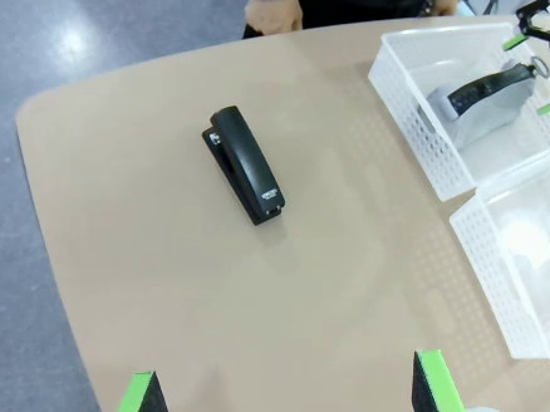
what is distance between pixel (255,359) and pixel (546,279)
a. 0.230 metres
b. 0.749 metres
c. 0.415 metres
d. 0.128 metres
c. 0.415 metres

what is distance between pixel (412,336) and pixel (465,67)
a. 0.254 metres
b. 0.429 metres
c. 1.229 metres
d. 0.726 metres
b. 0.429 metres

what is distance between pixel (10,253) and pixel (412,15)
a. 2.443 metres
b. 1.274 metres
b. 1.274 metres

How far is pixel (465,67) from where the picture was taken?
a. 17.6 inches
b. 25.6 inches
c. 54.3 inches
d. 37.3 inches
b. 25.6 inches

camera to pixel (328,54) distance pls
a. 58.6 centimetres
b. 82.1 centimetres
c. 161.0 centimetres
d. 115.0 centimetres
a. 58.6 centimetres

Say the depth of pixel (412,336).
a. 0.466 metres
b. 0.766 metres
a. 0.466 metres

